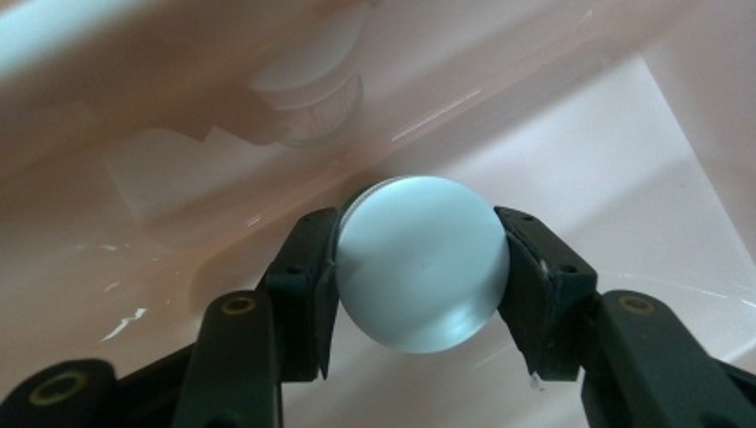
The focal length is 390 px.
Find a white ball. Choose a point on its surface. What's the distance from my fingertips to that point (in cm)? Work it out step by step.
Where the fingertips would meet: pixel (411, 239), depth ~ 11.4 cm
White ball: pixel (421, 250), depth ~ 8.8 cm
Ahead = object depth - fingertip depth = 8.8 - 11.4 = -2.6 cm
Right of the fingertips ~ 0.0 cm
Down from the fingertips ~ 0.1 cm
Distance = sqrt(ahead**2 + right**2 + down**2) = sqrt((-2.6)**2 + 0.0**2 + 0.1**2) = 2.6 cm
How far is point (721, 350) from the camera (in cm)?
16.0
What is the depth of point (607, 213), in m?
0.155
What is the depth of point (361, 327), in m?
0.089
